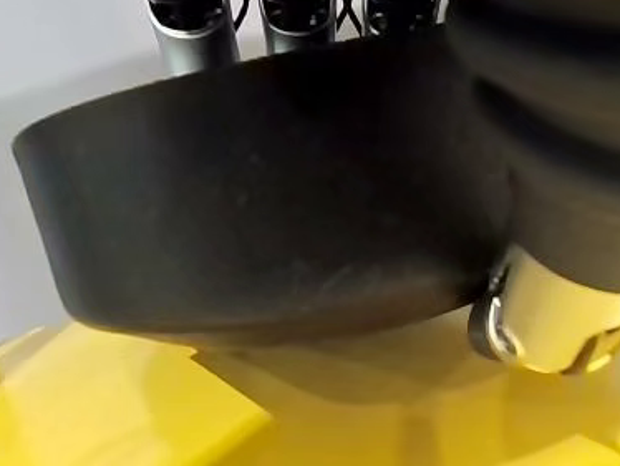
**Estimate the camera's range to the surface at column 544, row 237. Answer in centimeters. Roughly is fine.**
It's 8 cm away.

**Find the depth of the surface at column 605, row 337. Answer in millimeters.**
Roughly 88 mm from the viewpoint.

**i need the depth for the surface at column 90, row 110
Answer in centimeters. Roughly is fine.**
It's 10 cm away.

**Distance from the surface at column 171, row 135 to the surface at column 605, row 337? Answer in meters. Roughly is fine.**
Straight line: 0.09 m.

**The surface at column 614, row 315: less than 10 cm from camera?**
yes

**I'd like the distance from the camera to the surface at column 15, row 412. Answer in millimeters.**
I'd estimate 160 mm.

